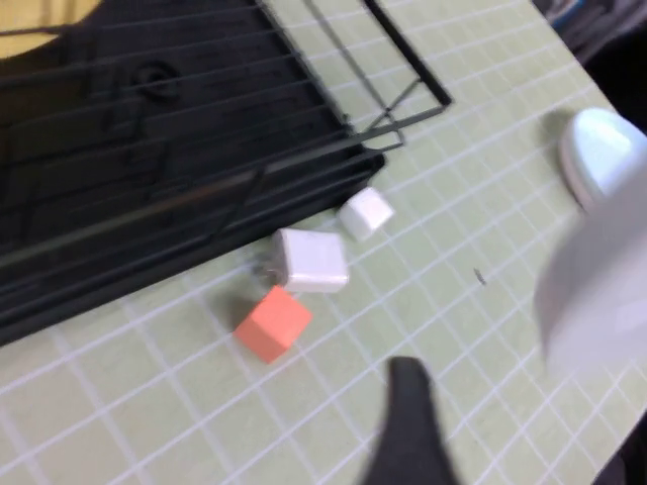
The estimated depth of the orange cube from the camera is 43cm.
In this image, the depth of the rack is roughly 50cm.
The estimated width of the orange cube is 5cm.
